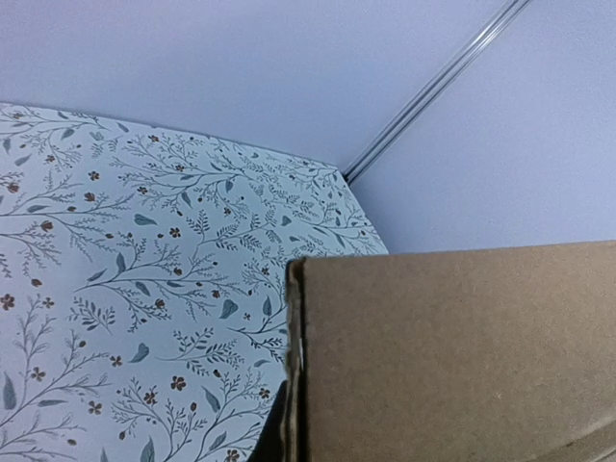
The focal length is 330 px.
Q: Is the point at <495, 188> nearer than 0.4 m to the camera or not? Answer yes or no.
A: No
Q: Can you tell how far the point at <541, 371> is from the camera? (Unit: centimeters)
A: About 6.2 cm from the camera.
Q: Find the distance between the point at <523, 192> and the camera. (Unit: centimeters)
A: Estimated at 58.2 cm.
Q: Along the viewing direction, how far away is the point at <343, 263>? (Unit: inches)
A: Roughly 3.2 in from the viewpoint.
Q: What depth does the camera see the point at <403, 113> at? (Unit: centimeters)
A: Its depth is about 77.4 cm.
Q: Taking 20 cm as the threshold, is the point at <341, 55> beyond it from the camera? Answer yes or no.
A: Yes
